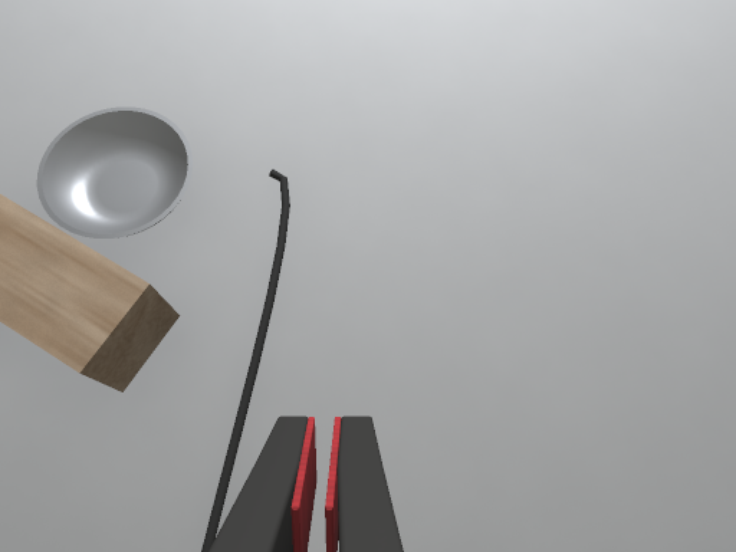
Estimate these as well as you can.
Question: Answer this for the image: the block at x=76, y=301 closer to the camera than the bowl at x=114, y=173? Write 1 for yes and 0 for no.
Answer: 1

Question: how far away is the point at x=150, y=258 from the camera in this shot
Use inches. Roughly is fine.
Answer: ~14 in

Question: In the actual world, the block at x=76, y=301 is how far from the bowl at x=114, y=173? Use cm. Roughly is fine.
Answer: ~12 cm

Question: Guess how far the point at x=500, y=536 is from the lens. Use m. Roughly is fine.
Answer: ~0.30 m

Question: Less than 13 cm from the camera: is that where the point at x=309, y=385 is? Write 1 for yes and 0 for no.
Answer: 0

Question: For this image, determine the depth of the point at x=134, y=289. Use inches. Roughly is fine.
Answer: ~11 in

